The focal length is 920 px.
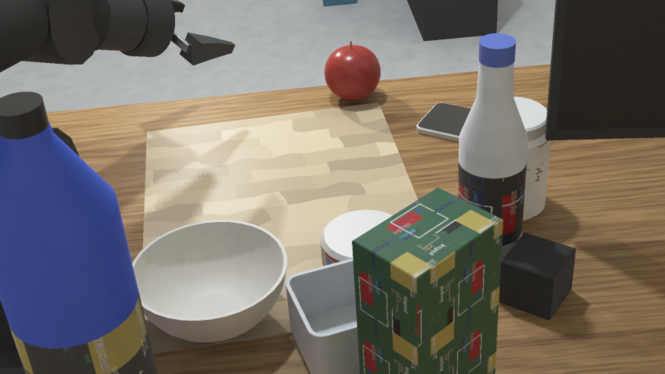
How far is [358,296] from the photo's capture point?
0.668 m

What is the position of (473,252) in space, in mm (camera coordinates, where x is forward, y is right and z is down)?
(642, 98, 46)

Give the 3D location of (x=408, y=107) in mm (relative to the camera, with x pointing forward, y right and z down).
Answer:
(1148, 95, -98)

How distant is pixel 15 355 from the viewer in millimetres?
770

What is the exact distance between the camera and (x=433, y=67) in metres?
2.611

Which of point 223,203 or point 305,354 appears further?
point 223,203

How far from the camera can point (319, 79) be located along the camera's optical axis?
259.3cm

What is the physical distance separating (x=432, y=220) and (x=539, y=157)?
10.91 inches

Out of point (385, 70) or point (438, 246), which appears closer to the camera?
point (438, 246)

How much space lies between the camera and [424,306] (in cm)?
62.5

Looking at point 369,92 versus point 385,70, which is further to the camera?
point 385,70

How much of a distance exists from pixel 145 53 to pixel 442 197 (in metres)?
0.470

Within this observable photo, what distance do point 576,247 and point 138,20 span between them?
51.0cm

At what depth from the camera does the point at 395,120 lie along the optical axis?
3.689ft

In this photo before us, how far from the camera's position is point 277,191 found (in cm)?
100.9

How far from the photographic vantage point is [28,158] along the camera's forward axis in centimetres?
54.9

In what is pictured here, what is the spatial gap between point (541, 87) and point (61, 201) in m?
0.760
